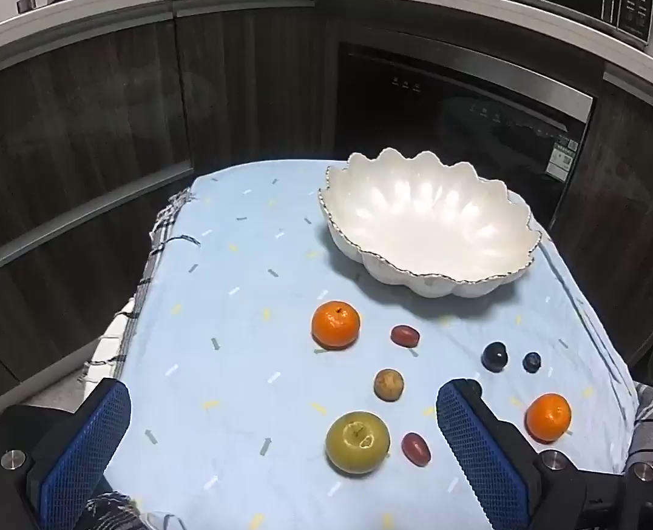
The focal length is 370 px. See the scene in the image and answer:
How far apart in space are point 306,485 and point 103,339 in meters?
0.256

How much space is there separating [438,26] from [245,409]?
73.5 cm

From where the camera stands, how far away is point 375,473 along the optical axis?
25.8 centimetres

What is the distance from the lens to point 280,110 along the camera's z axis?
2.749ft

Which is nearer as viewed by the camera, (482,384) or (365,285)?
(482,384)

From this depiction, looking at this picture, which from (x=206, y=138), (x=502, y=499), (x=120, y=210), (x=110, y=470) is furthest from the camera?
(x=206, y=138)

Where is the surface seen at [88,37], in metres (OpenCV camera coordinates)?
(-0.377, -0.384, 0.434)

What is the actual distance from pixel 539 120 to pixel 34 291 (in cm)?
103.1

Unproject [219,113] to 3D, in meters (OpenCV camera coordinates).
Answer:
(-0.221, -0.326, 0.722)

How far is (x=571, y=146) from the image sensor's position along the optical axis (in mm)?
536

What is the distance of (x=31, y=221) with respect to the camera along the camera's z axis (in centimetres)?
52.2

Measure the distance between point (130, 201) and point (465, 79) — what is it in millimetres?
714

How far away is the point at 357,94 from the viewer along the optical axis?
83.9 cm

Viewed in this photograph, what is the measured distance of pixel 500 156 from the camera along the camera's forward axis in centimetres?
65.9

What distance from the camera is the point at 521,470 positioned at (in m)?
0.064

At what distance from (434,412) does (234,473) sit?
179 millimetres

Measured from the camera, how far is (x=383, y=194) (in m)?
0.537

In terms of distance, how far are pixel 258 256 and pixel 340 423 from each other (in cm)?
24.4

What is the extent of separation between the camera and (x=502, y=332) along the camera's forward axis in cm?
37.7

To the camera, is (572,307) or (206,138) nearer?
(572,307)

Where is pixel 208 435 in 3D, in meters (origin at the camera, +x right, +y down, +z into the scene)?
(-0.094, 0.140, 0.271)

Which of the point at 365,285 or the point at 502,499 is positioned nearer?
the point at 502,499

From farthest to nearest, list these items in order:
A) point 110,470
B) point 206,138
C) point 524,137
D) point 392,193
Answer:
point 206,138 → point 524,137 → point 392,193 → point 110,470
